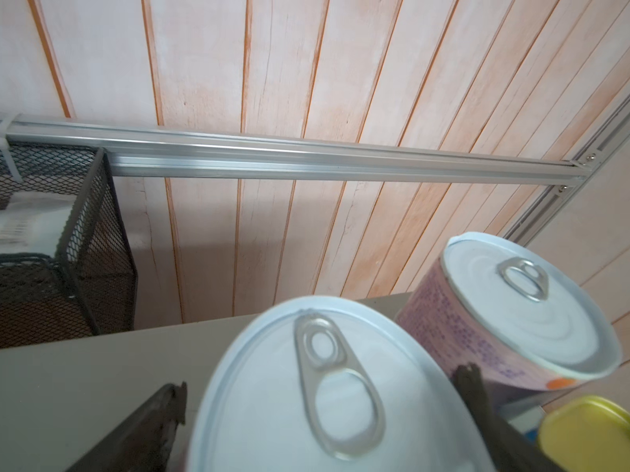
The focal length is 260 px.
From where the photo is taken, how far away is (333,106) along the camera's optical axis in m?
0.295

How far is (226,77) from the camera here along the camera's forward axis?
240 millimetres

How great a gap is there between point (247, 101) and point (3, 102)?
0.180m

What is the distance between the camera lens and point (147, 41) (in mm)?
206

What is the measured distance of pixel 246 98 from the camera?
0.257 metres

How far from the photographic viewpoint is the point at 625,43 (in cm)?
38.3

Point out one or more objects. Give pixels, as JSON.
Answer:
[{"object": "white-lidded can", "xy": [308, 392]}]

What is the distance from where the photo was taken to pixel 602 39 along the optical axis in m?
0.368

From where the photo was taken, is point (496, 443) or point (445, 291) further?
point (445, 291)

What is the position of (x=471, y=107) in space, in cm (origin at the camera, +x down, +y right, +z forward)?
(-16.2, 21.1, 36.6)

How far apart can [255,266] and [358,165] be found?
0.207m

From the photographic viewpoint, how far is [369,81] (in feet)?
0.963

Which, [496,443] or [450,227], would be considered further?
[450,227]

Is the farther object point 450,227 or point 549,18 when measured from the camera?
point 450,227

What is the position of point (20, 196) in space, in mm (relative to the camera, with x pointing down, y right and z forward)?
(-21, -170, 149)

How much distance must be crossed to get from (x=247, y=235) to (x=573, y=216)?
0.640 meters

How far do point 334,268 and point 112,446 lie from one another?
41.9 centimetres

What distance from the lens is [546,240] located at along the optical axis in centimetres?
58.6
